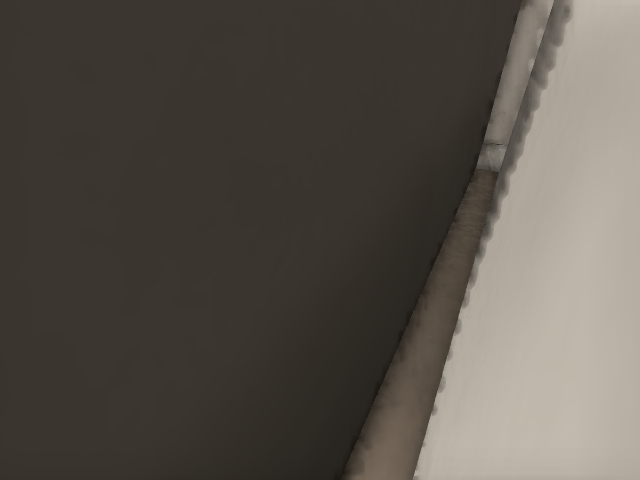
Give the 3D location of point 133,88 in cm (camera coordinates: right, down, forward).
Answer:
(-4.5, -3.6, 7.4)

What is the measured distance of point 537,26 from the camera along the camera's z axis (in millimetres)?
1129

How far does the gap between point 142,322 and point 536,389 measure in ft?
0.341

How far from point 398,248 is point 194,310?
323mm

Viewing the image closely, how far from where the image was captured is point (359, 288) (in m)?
0.291

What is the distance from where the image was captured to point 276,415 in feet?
0.662

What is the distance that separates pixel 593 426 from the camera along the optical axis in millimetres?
39

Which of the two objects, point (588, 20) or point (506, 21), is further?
point (506, 21)

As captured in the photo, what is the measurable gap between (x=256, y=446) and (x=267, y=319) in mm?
91

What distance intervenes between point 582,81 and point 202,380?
7.47 inches

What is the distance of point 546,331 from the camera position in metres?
0.069

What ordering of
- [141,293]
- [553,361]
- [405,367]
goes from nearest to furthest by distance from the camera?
[553,361] < [141,293] < [405,367]

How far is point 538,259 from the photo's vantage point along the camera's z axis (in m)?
0.098

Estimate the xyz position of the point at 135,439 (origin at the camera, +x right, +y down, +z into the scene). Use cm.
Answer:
(-6.2, 6.7, 10.4)

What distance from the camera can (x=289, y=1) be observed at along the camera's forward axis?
11.1 centimetres

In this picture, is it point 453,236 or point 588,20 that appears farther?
point 453,236

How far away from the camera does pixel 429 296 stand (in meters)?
0.806

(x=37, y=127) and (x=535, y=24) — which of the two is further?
(x=535, y=24)

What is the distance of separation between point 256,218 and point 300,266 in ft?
0.178

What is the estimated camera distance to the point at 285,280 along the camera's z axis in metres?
0.163

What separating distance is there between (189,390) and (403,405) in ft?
1.857

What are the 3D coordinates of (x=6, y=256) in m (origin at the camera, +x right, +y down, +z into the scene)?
(-0.063, 0.003, 0.062)

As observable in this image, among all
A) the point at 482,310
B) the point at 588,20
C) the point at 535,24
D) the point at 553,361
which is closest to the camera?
the point at 553,361
